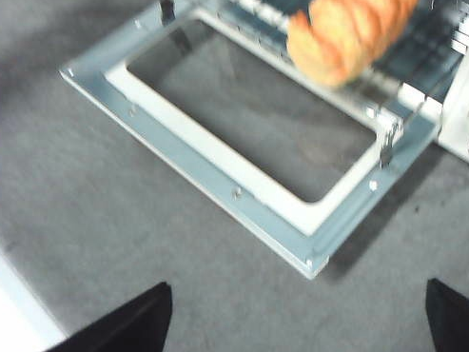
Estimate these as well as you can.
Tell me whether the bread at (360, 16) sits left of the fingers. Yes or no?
no

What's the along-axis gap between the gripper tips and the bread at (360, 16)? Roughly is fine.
around 21 cm

